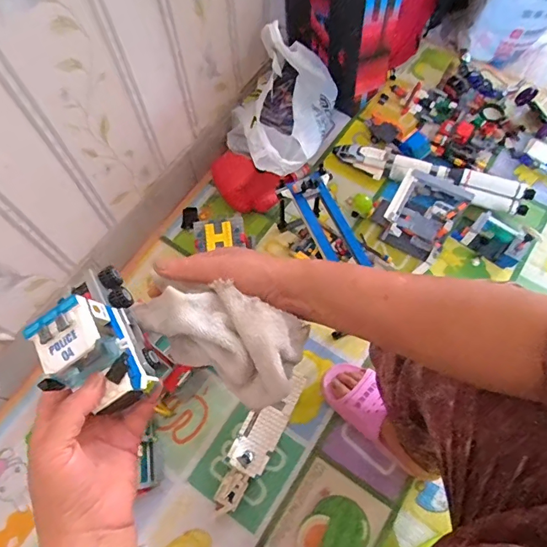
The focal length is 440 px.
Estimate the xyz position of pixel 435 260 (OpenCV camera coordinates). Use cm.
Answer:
(33.5, -2.7, 91.0)

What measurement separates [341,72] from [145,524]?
0.980 m

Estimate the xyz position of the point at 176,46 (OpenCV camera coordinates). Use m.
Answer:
(-0.163, -0.380, 0.735)

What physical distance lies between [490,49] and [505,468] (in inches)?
45.53

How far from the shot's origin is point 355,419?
77.4cm

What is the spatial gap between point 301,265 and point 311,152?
0.600 metres

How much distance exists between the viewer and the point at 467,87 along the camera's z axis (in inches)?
42.98

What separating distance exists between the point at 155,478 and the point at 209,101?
732mm

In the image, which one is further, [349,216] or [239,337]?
[349,216]

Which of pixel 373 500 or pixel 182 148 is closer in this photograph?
pixel 373 500

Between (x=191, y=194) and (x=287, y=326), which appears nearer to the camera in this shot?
(x=287, y=326)

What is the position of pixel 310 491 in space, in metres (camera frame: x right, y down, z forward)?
(0.064, 0.379, 0.763)

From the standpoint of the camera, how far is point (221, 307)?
0.375 m

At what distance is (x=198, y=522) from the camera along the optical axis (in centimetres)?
75.0

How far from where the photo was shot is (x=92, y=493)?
0.977 feet

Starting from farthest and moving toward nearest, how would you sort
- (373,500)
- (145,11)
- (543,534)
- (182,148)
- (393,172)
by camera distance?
1. (393,172)
2. (182,148)
3. (373,500)
4. (145,11)
5. (543,534)

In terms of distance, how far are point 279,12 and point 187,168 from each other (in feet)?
1.322

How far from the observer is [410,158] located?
3.178 feet

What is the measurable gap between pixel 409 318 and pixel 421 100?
916 millimetres

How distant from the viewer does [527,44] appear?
3.853ft

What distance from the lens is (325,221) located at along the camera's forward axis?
3.128ft

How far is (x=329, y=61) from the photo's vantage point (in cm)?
98.8

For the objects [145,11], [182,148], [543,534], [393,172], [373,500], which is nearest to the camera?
[543,534]
